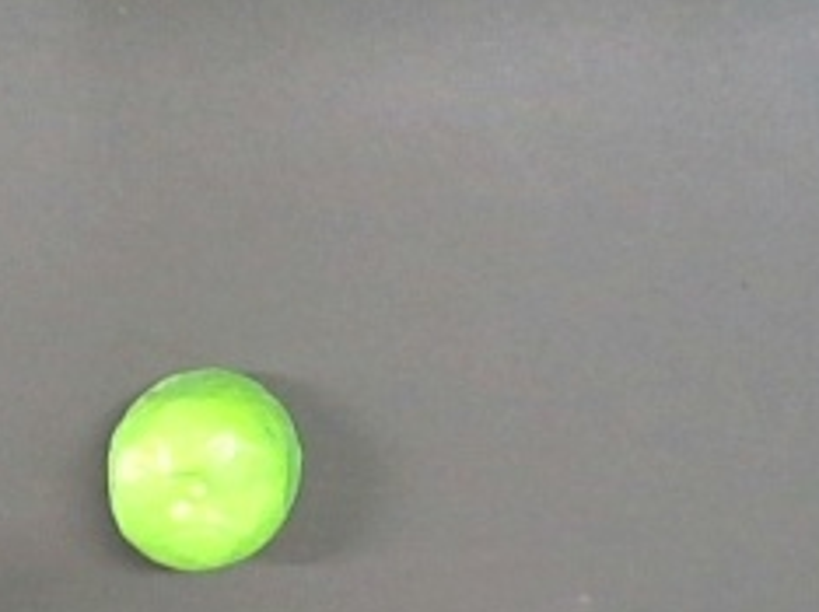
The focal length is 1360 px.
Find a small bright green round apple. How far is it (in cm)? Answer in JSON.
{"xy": [208, 459], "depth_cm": 49.6}
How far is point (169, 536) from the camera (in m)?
0.502
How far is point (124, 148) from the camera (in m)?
0.553
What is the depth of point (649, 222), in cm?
55.1
